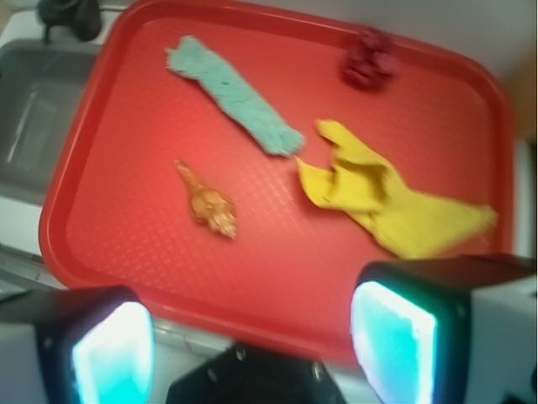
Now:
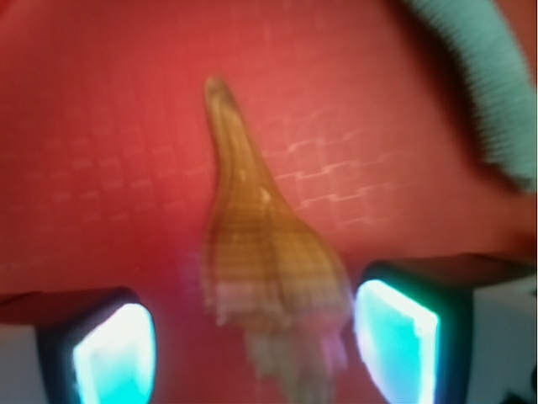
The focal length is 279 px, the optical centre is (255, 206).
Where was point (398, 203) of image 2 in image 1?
[246, 177]
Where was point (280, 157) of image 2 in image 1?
[205, 177]
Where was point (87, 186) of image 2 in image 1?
[147, 205]
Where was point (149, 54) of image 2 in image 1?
[154, 159]
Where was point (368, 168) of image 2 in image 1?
[233, 170]
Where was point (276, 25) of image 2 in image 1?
[191, 136]
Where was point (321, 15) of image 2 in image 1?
[204, 128]
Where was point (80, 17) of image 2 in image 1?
[125, 153]
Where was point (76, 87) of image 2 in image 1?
[133, 176]
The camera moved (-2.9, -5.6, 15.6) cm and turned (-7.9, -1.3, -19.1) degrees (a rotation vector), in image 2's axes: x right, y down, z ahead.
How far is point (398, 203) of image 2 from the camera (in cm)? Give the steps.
In image 1: (246, 177)
Lens distortion: small
Corrected for the turn = (246, 177) rotated by (7.9, 1.3, 19.1) degrees = (269, 138)
Disparity in x = 269 - 398 = -129 px
Pixels from centre = 269 - 255 = 14 px
Depth = (focal length × move right - pixels from centre × move ahead) / disparity = (279 × (-2.9) - 14 × 15.6) / (-129) = (-809.1 - 218.4) / (-129) = -1027.5 / (-129) = 8.0 cm
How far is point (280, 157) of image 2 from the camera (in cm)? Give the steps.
In image 1: (205, 177)
Lens distortion: small
Corrected for the turn = (205, 177) rotated by (7.9, 1.3, 19.1) degrees = (229, 124)
Disparity in x = 229 - 280 = -51 px
Pixels from centre = 229 - 255 = -26 px
Depth = (focal length × move right - pixels from centre × move ahead) / disparity = (279 × (-2.9) - (-26) × 15.6) / (-51) = (-809.1 - (-405.6)) / (-51) = -403.5 / (-51) = 7.9 cm
